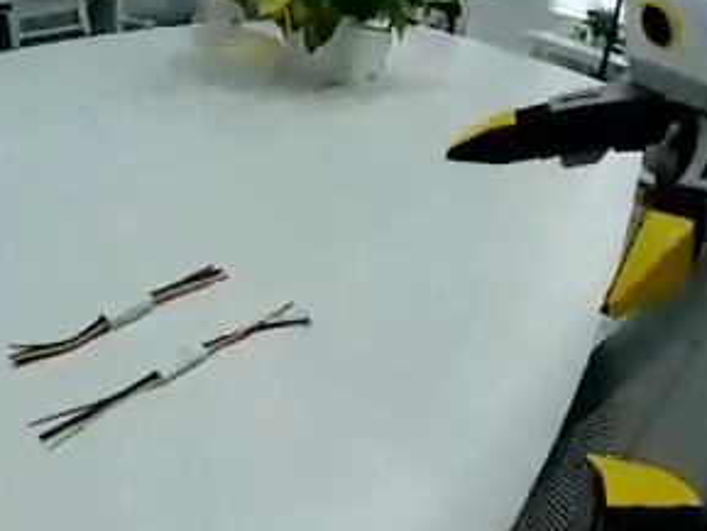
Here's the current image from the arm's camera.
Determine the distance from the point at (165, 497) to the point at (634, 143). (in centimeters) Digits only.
30.0
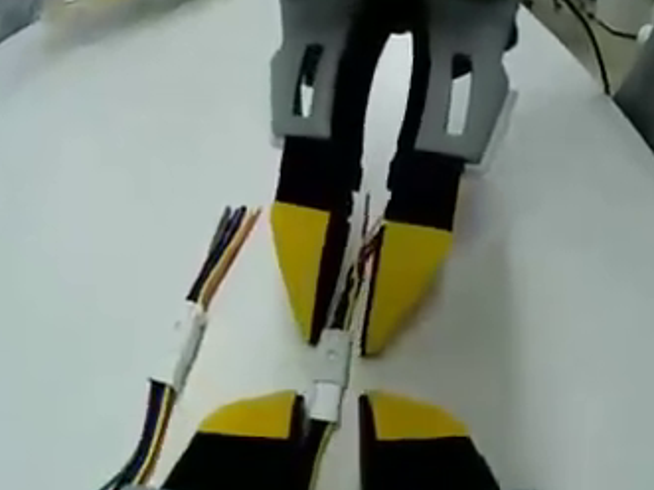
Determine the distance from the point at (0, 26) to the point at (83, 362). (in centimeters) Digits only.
261.3
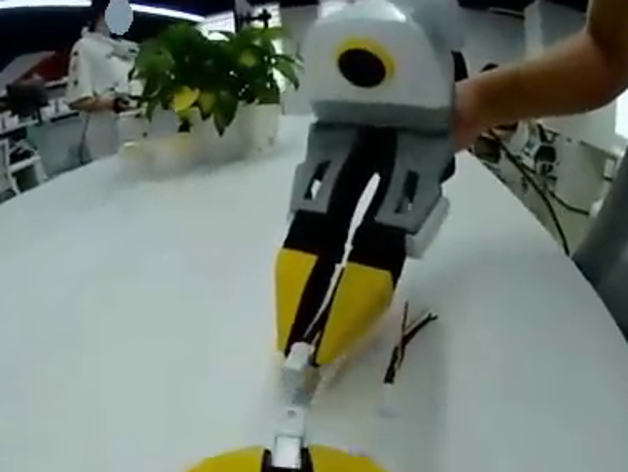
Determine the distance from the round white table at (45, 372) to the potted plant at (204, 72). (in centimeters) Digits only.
59.5
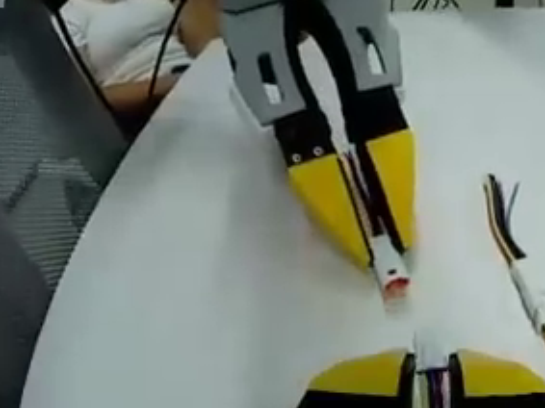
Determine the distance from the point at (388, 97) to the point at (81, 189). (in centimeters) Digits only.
24.6
